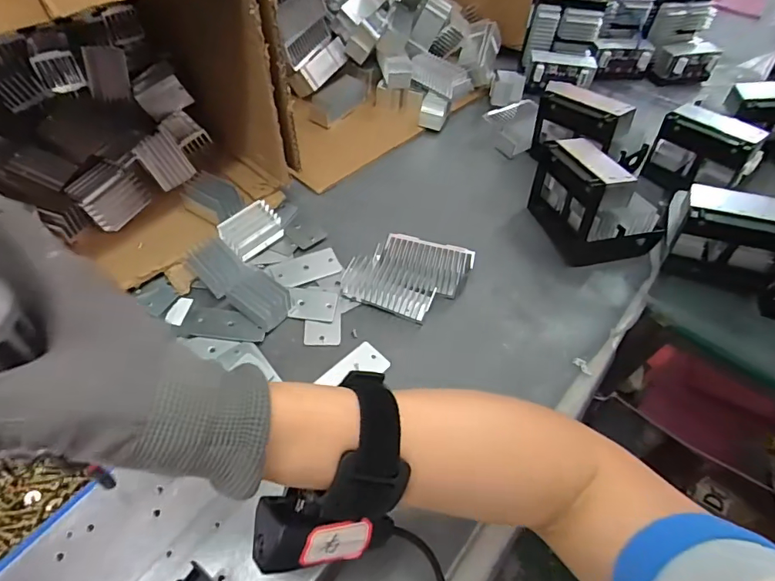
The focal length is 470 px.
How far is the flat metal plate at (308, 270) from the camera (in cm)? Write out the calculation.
Endpoints: (274, 278), (337, 258)
Physical size: about 7.2 cm
Apparent size = sqrt((337 - 274)^2 + (278 - 258)^2) = 66 px
Distance = focal length * physical size / apparent size = 470 * 7.2 / 66 = 51.3 cm
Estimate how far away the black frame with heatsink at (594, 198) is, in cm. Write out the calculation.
Endpoints: (545, 142), (627, 258)
Physical size: about 16.3 cm
Apparent size = sqrt((627 - 545)^2 + (258 - 142)^2) = 142 px
Distance = focal length * physical size / apparent size = 470 * 16.3 / 142 = 54.0 cm
